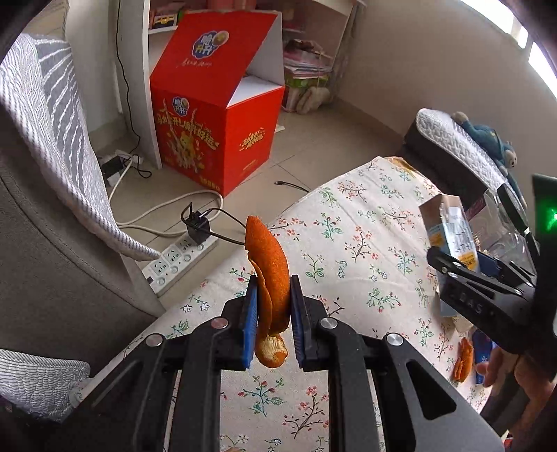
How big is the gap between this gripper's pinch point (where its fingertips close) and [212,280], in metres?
0.10

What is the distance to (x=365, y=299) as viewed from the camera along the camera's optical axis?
22.4 cm

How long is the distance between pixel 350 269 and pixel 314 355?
0.640 ft

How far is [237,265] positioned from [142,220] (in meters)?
0.43

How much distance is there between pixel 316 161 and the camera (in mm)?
782

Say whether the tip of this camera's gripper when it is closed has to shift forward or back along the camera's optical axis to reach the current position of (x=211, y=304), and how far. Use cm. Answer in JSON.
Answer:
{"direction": "forward", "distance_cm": 6.1}

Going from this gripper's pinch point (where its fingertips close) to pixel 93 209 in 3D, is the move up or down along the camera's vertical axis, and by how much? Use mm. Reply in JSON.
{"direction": "up", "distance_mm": 48}

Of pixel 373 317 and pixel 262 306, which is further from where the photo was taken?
pixel 373 317

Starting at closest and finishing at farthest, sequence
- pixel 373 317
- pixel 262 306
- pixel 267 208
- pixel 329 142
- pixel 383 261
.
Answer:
pixel 262 306 < pixel 373 317 < pixel 383 261 < pixel 267 208 < pixel 329 142

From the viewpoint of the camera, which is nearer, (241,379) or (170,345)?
(170,345)

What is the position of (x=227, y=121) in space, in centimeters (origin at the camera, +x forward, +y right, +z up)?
(40.1, -9.7, 22.9)

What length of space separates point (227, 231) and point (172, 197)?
202mm

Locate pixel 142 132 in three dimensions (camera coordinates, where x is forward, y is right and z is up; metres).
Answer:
(0.546, -0.428, 0.318)

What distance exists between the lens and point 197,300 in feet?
0.63

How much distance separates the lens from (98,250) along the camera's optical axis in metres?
0.15

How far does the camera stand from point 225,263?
22.5 cm

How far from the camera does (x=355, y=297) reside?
0.22 metres

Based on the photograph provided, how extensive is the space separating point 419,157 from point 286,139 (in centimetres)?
52.6

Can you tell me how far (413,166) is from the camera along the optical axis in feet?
1.73

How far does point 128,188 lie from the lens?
55.3 cm

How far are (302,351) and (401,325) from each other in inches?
8.63

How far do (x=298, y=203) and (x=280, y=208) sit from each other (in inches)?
13.01

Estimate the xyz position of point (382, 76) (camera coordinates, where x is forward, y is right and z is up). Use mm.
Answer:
(826, 583, 833)

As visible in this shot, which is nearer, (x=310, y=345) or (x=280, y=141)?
(x=310, y=345)

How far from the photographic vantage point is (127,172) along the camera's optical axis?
0.58m

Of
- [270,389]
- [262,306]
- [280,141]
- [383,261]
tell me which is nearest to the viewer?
[262,306]

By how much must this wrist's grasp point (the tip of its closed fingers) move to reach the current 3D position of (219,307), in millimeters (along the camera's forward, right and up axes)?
(61, -52, -39)
